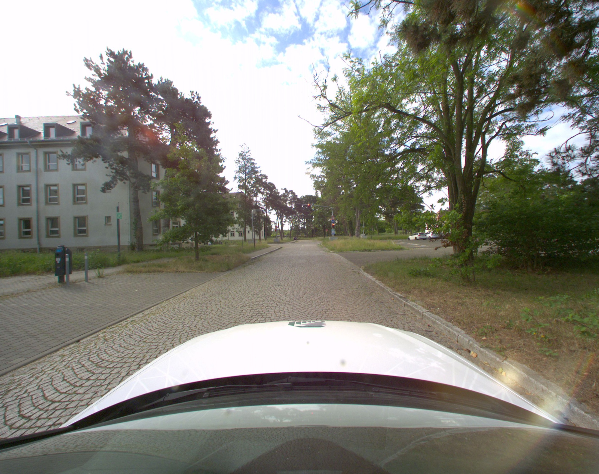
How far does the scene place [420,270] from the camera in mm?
6768

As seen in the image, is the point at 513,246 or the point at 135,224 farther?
the point at 135,224

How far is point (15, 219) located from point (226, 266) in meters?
29.7

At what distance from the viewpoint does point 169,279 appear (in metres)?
8.99

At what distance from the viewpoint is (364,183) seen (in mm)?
9055

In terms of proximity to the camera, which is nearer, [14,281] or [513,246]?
[513,246]

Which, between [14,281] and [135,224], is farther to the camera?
[135,224]

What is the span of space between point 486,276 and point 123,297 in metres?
10.4

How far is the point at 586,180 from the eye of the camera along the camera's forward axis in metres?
5.42

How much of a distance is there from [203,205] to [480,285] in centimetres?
1456

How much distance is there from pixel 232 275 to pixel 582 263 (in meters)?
11.6

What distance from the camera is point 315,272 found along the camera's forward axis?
9296 millimetres

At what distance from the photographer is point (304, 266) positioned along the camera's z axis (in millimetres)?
10979

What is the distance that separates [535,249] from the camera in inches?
270

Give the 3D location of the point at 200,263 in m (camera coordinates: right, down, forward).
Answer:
(-5.91, 1.53, 12.75)

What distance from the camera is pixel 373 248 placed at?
2049 centimetres

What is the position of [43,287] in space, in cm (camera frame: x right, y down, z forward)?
(-882, 174, 759)

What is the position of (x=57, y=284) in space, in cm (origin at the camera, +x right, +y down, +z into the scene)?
(-883, 172, 805)

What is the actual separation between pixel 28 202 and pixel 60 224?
9.05m

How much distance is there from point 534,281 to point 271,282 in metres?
7.32

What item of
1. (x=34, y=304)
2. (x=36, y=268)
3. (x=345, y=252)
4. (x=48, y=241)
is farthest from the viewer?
(x=48, y=241)

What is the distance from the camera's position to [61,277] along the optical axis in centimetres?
963

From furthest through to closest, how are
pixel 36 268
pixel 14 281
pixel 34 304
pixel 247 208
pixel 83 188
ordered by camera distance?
pixel 247 208 → pixel 83 188 → pixel 36 268 → pixel 14 281 → pixel 34 304
